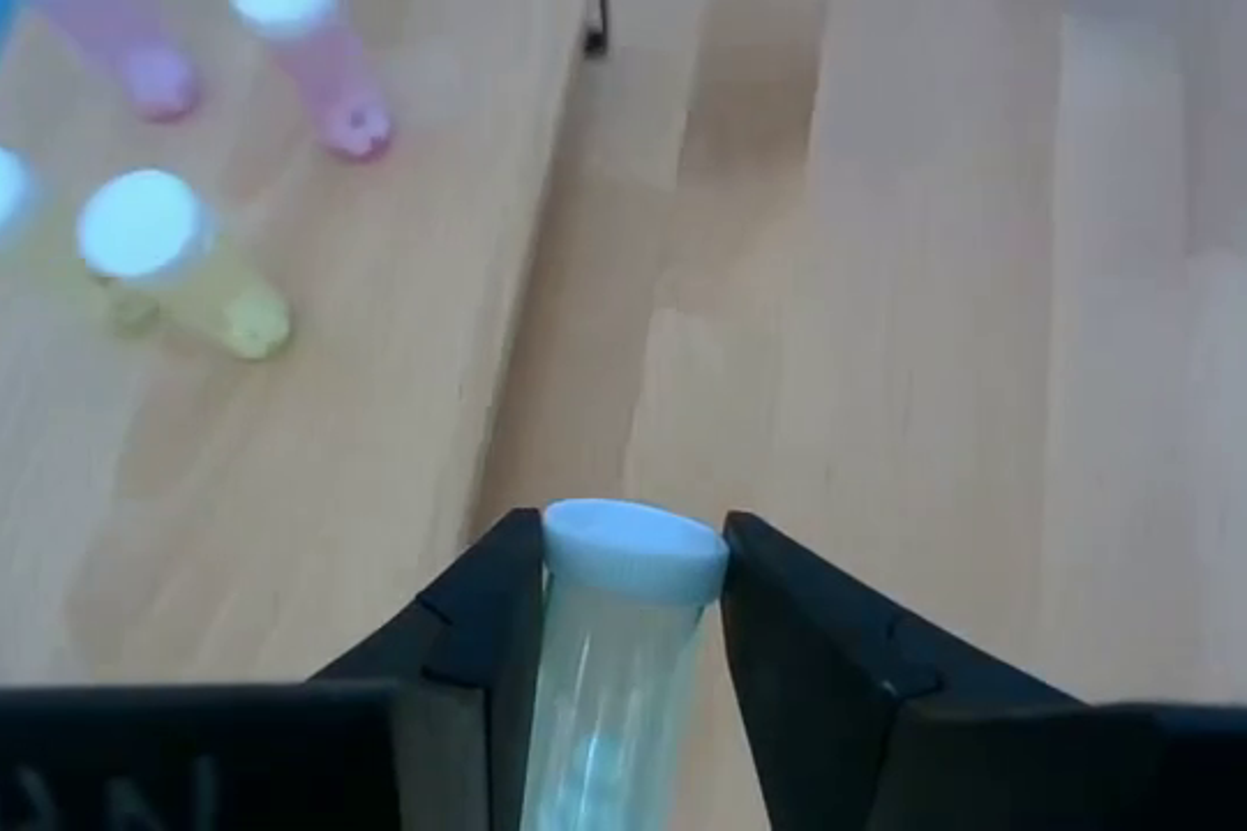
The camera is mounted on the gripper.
So how long's the white cap at [624, 545]?
Physically, the white cap at [624, 545] is about 2 centimetres in length.

Figure out whether the white cap at [624, 545] or the yellowish bottle at [153, 243] is nearer the camera.
Between the yellowish bottle at [153, 243] and the white cap at [624, 545], the one that comes first in depth is the white cap.

Roughly how long would you say the yellowish bottle at [153, 243] is?
Lengthwise, the yellowish bottle at [153, 243] comes in at around 6 centimetres.

